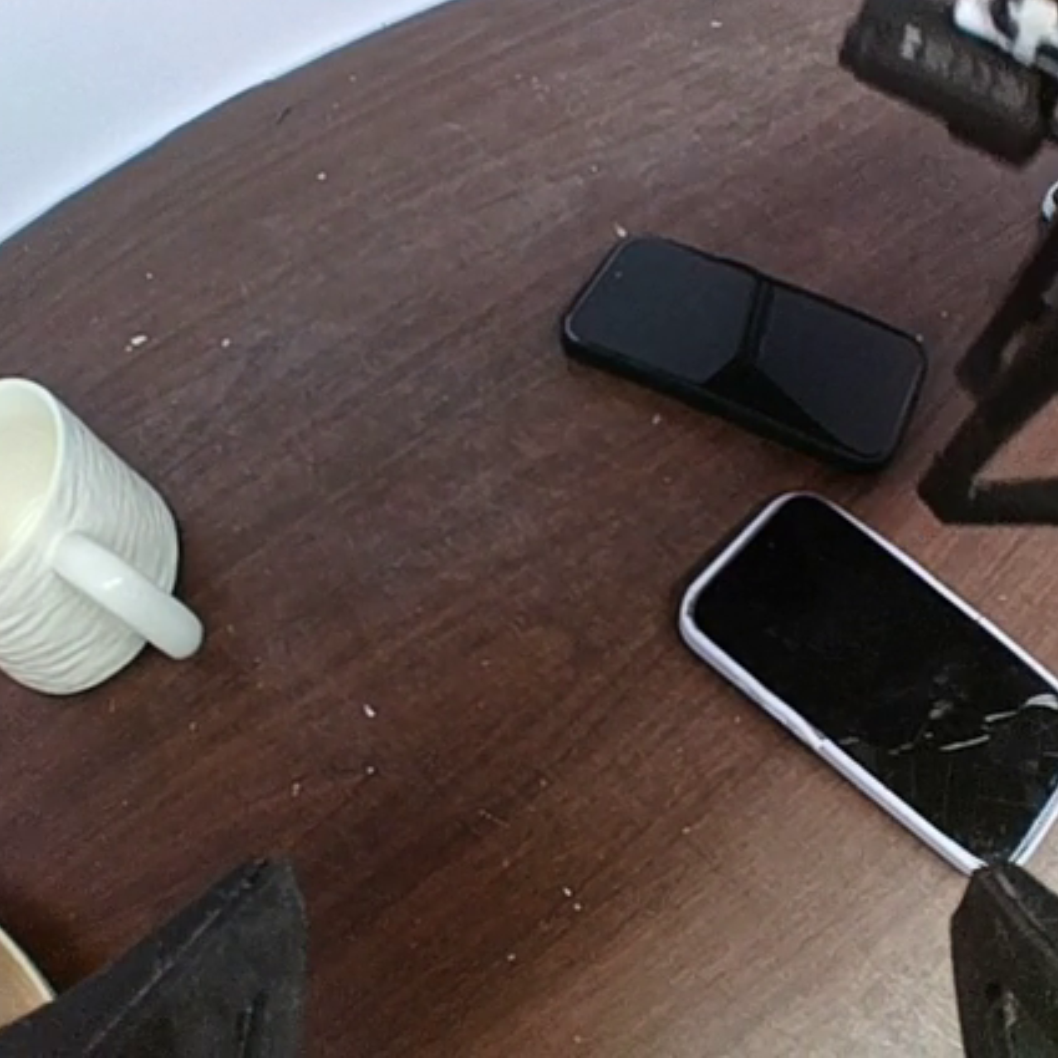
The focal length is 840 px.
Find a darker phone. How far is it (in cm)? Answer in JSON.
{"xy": [695, 324], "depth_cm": 35.2}
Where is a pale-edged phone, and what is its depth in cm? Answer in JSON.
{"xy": [840, 636], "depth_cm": 28.1}
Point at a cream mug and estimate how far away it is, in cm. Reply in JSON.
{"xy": [60, 533], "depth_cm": 23.6}
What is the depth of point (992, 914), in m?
0.08
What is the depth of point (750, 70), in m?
0.47
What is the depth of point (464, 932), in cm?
24.3
